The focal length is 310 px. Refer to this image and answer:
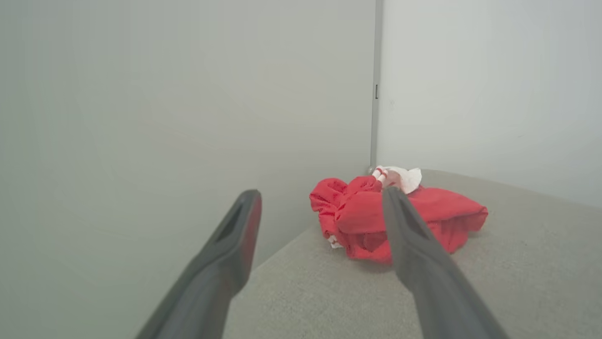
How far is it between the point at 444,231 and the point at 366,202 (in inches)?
3.88

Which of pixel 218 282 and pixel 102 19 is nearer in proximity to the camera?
pixel 218 282

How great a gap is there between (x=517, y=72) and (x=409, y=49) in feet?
0.795

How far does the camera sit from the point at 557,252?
0.982 feet

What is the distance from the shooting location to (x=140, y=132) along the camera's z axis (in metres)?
0.419

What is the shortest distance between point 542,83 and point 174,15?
0.642 m

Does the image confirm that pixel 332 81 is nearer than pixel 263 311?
No

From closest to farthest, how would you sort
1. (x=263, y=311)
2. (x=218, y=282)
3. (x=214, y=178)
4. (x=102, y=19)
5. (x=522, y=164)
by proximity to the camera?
(x=218, y=282)
(x=263, y=311)
(x=102, y=19)
(x=214, y=178)
(x=522, y=164)

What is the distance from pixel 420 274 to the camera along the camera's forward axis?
7.1 centimetres

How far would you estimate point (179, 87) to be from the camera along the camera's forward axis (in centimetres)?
44.3

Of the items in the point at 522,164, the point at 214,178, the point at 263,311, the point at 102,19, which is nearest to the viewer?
the point at 263,311

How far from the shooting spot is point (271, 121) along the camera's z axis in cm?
57.2

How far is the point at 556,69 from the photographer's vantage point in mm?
511

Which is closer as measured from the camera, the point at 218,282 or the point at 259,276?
the point at 218,282

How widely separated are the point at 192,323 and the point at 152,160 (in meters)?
0.419

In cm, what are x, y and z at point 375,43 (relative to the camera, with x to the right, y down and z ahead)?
(17.9, -30.7, 72.9)

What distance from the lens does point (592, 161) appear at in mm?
509

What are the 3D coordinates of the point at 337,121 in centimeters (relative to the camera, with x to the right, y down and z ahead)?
(8.3, -11.1, 70.0)

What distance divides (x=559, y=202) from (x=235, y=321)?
0.460 meters

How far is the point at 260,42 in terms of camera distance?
0.519 meters

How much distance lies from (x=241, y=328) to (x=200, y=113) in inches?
12.29

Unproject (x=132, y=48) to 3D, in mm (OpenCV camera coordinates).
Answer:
(-205, -148, 391)

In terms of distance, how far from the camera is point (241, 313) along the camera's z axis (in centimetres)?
30.9
